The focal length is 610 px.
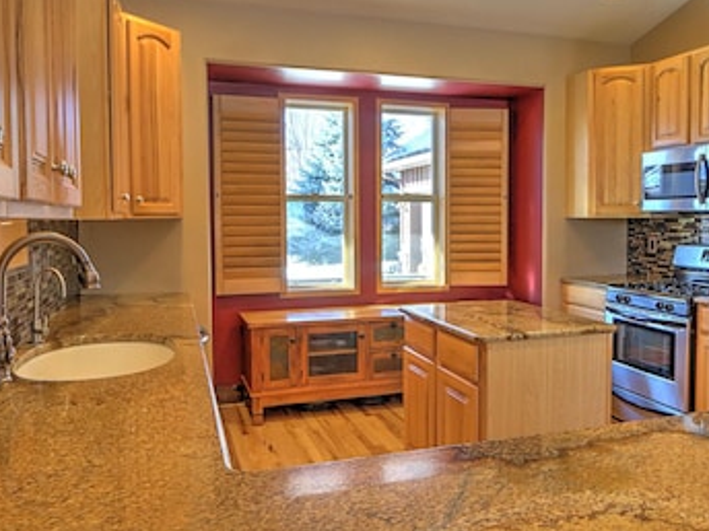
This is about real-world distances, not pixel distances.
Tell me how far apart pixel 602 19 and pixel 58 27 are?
3.71 m

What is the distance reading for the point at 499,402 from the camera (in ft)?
7.29

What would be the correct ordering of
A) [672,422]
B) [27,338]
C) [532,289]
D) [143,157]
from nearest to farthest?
1. [672,422]
2. [27,338]
3. [143,157]
4. [532,289]

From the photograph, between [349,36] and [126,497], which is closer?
[126,497]

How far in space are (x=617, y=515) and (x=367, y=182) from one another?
392 centimetres

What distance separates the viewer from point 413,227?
476 centimetres

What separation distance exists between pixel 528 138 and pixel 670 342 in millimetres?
1881

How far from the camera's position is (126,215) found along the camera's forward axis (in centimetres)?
278

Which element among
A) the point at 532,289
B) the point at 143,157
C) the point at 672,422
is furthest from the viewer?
the point at 532,289

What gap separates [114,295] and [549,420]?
2.47 metres

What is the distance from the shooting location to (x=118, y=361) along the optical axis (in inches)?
84.3

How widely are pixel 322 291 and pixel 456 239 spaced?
1.10 meters

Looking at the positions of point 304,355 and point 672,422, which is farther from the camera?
point 304,355

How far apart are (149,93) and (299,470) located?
2.53 meters

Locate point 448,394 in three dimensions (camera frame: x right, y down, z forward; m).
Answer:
(0.40, 0.53, 2.51)

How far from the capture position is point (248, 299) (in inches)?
175

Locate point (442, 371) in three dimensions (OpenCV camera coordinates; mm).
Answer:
(381, 446, 2573)

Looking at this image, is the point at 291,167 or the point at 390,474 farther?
the point at 291,167

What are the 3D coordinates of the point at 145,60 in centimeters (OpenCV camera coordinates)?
(-99, -99, 296)

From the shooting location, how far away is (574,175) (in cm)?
415

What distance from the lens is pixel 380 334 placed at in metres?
4.26

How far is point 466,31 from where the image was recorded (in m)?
3.92

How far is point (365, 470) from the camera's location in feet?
2.97
